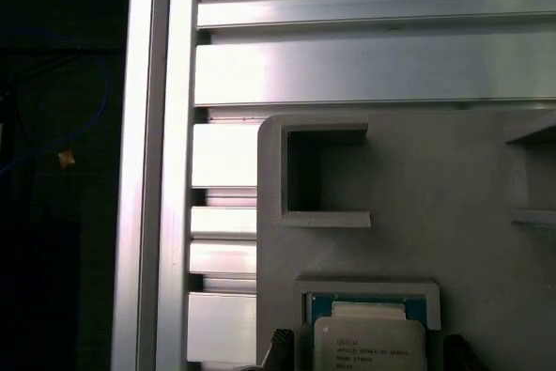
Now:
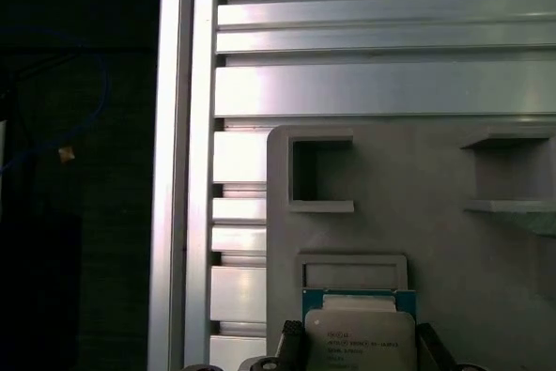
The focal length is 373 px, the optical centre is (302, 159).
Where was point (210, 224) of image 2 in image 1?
[188, 238]
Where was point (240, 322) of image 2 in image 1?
[225, 363]
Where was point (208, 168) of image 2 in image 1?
[186, 169]
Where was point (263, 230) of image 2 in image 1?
[253, 247]
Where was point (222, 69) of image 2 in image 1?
[203, 48]
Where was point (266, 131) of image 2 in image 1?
[258, 122]
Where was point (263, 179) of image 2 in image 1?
[254, 183]
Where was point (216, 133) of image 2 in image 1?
[196, 126]
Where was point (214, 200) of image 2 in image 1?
[193, 209]
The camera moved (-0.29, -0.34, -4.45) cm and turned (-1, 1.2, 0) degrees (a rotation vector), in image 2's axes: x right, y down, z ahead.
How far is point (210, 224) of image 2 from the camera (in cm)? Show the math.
Same point in image 1: (188, 238)
Lens distortion: small
Without the rotation = (188, 238) rotated by (1, -1.2, 0) degrees = (180, 232)
Disparity in x = 180 - 210 = -30 px
Pixels from centre = 180 - 302 = -122 px
Depth = (focal length × move right - pixels from centre × move ahead) / disparity = (373 × (-0.29) - (-122) × (-4.45)) / (-30) = (-108.17 - 542.9) / (-30) = -651.07 / (-30) = 21.7 cm
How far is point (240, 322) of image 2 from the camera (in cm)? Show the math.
Same point in image 1: (225, 363)
Lens distortion: small
Without the rotation = (225, 363) rotated by (1, -1.2, 0) degrees = (218, 356)
Disparity in y = 356 - 322 = 34 px
Pixels from centre = 356 - 159 = 197 px
Depth = (focal length × move down - pixels from centre × move ahead) / disparity = (373 × (-0.34) - 197 × (-4.45)) / 34 = (-126.82 - (-876.65)) / 34 = 749.83 / 34 = 22.1 cm
